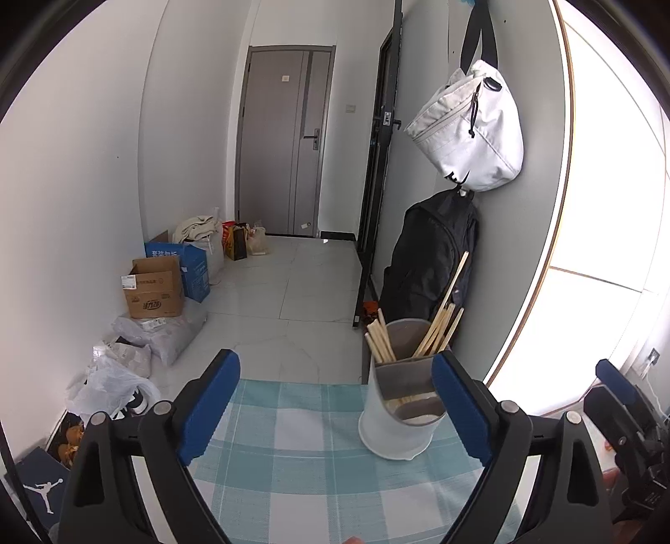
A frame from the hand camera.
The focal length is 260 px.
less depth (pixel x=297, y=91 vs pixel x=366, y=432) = pixel x=366, y=432
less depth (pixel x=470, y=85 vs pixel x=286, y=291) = pixel x=470, y=85
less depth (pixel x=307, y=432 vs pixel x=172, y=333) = pixel x=307, y=432
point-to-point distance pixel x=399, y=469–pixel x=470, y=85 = 60 centimetres
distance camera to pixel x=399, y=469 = 29 centimetres
